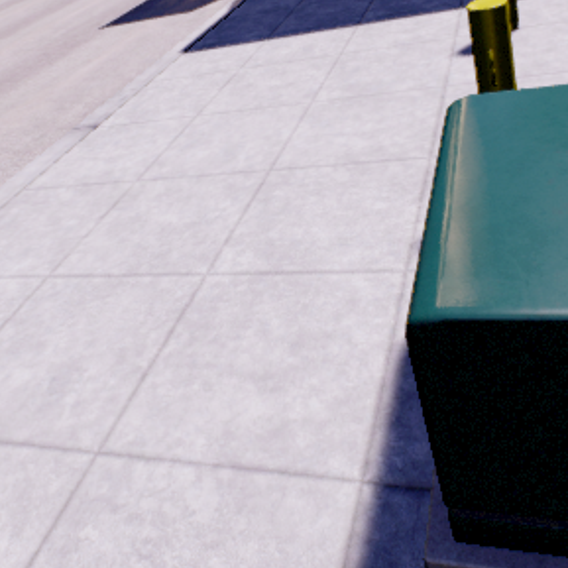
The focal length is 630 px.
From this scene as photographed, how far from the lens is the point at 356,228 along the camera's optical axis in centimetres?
393

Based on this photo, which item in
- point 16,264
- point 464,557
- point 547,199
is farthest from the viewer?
point 16,264

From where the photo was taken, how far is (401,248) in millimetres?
3658

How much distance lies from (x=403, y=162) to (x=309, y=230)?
3.09ft

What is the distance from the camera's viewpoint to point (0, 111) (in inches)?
364

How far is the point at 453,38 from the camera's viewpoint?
611 centimetres

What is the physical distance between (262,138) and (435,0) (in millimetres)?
3626

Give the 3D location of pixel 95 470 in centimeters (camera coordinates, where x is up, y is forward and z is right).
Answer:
(-78, 304, -83)

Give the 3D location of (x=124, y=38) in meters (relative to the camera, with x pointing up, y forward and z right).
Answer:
(4.63, 11.18, -2.99)

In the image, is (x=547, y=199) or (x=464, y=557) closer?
(x=547, y=199)

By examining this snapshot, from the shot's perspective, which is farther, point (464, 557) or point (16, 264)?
point (16, 264)

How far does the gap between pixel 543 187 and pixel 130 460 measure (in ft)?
6.98

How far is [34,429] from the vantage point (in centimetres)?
335

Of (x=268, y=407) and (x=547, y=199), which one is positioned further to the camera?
(x=268, y=407)

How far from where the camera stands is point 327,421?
2.89m

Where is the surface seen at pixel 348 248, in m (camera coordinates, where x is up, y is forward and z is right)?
(0.24, 3.79, 0.39)

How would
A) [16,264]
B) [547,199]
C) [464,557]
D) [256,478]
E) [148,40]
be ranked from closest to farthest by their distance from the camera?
[547,199] → [464,557] → [256,478] → [16,264] → [148,40]

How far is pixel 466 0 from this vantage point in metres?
6.97

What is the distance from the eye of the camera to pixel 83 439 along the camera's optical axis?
3.20 metres

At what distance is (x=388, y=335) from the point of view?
3.17 metres

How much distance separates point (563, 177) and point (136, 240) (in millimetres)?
3247

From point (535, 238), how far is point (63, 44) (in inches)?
494

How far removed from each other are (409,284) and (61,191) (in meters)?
3.52
